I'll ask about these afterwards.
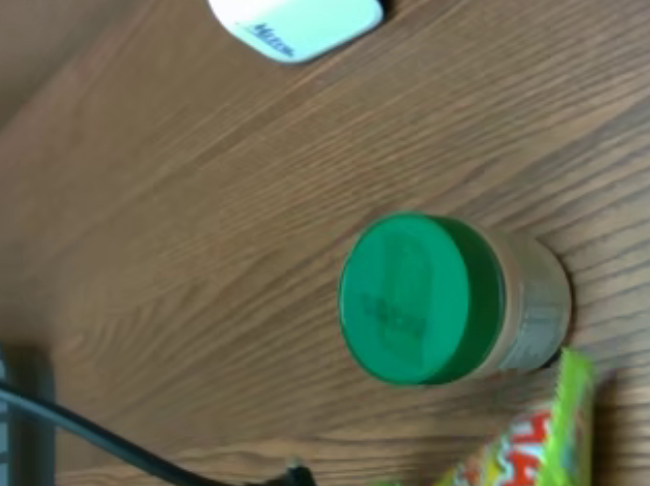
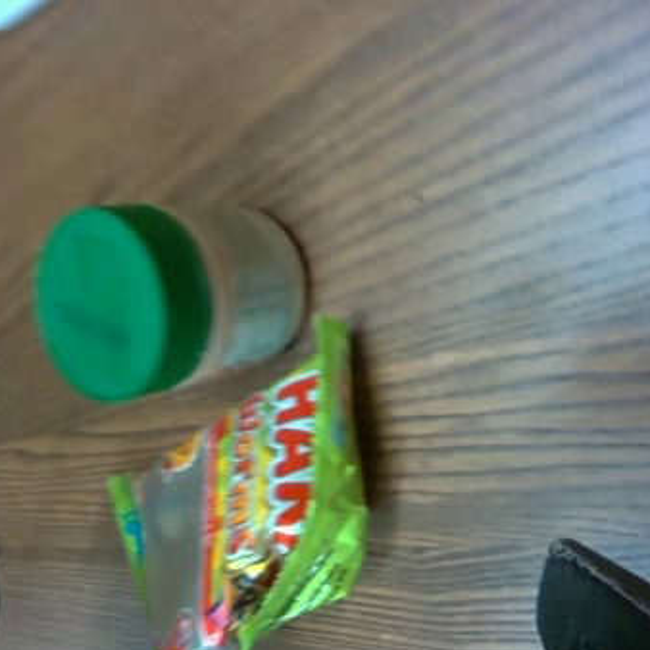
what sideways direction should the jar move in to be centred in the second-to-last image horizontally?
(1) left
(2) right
1
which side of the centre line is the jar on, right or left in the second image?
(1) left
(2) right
1
